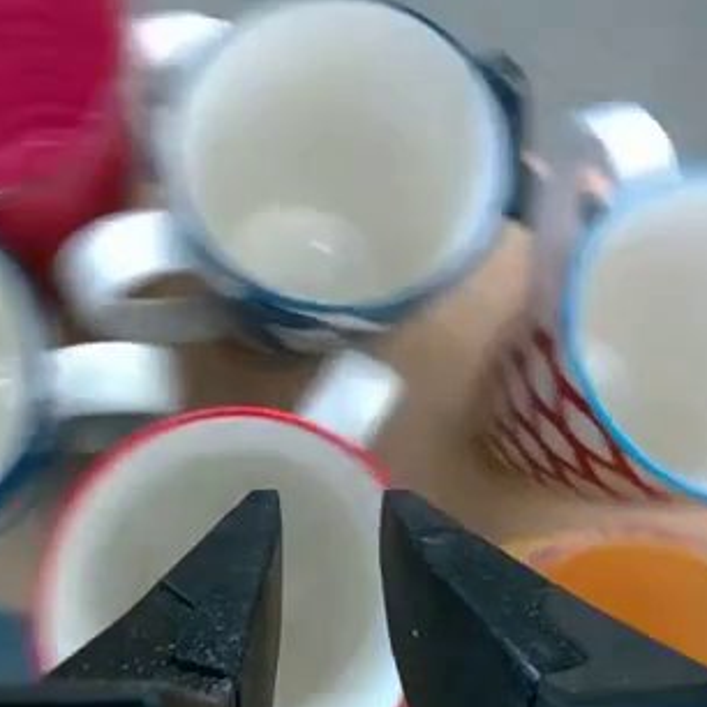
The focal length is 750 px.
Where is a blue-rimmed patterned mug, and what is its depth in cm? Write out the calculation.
Location: (338, 132)
Edges: (155, 162), (517, 187)
Span in the image = sqrt((517 - 155)^2 + (187 - 162)^2) = 363 px
Actual span: about 9.6 cm
Distance from the camera = focal length * actual span / span in the image = 750 * 9.6 / 363 = 19.8 cm
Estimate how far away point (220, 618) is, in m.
0.068
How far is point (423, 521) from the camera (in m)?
0.093
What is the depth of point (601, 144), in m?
0.203
